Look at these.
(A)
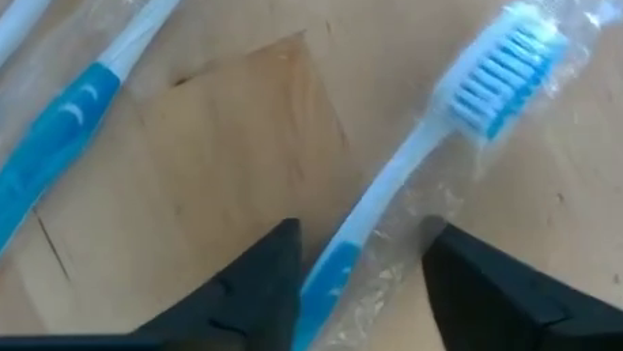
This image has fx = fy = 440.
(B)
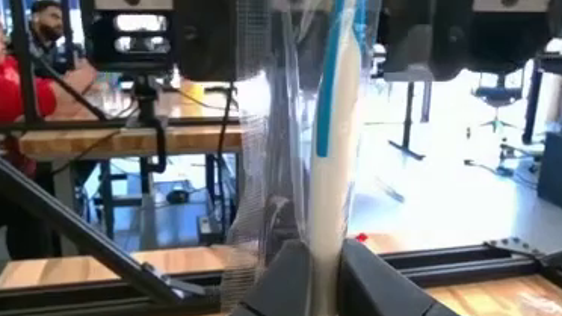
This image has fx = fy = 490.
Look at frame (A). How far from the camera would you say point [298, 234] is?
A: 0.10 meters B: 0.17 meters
A
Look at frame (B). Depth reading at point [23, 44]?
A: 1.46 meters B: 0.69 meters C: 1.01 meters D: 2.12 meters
A
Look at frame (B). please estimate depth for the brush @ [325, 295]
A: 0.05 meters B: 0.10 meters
B
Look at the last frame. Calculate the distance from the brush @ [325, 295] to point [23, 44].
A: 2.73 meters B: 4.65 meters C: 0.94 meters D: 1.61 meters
D
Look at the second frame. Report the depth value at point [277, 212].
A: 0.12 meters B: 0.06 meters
A
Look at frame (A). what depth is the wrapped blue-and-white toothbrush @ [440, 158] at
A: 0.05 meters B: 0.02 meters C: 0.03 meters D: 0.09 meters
D
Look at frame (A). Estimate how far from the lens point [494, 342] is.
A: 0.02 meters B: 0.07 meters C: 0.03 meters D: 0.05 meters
B
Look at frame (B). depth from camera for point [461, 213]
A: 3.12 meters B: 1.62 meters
A
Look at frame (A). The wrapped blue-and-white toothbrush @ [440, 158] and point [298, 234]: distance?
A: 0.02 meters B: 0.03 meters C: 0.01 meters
B
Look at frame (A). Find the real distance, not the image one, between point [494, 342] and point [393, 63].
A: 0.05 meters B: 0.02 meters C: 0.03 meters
A
